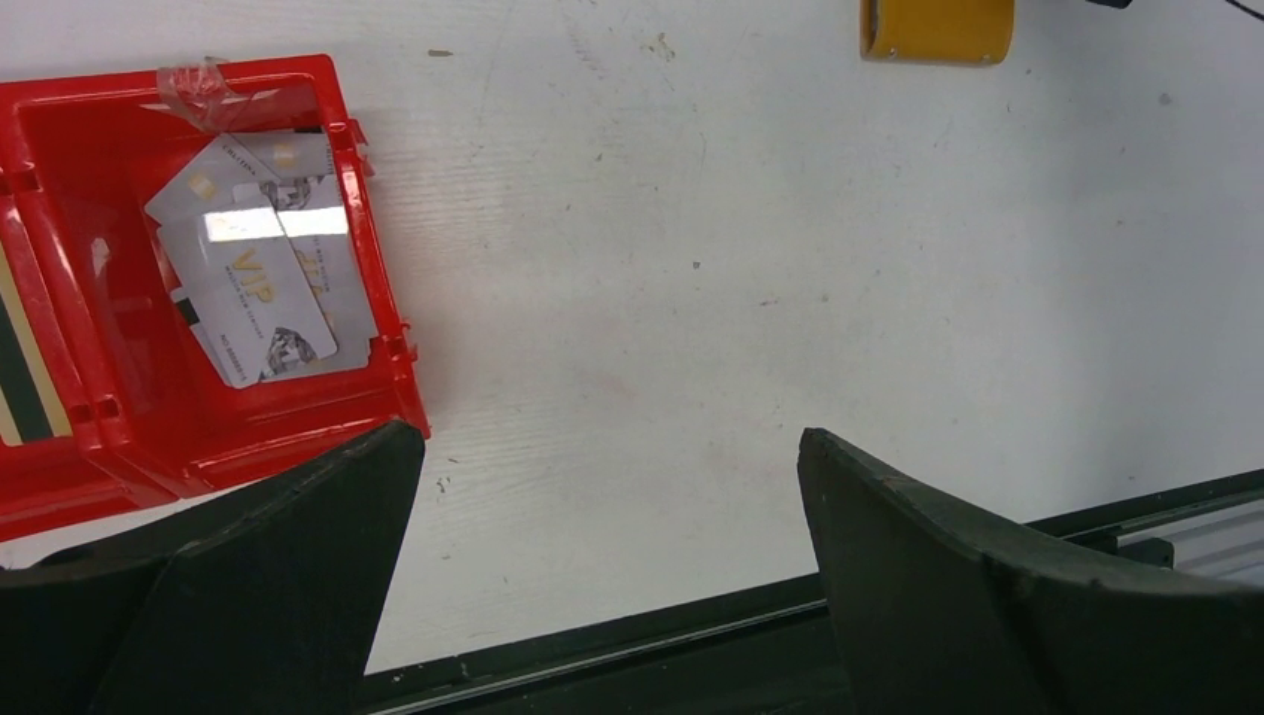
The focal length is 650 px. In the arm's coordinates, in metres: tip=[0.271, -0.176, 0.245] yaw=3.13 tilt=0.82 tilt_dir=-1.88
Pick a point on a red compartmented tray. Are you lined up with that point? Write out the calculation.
Red compartmented tray: at (178, 435)
Spot straight below the gripper: (501, 349)
Gap right in the picture ≈ -0.153 m
Gap up in the picture ≈ -0.032 m
Picture right, in the arm's axes = (cos(yaw), sin(yaw)) = (cos(3.13), sin(3.13)) = (-1.000, 0.012)
Picture up, in the arm's axes = (-sin(yaw), cos(yaw)) = (-0.012, -1.000)
Move = gap right × picture right + gap up × picture up = -0.153 × (-1.000, 0.012) + (-0.032) × (-0.012, -1.000) = (0.153, 0.030) m
Goal = tip + move = (0.271, -0.176) + (0.153, 0.030) = (0.424, -0.146) m
Length of the move = √(0.153² + 0.030²) = 0.156 m
Lined up (within 0.02 m)? 0.156 ≥ 0.02, so no
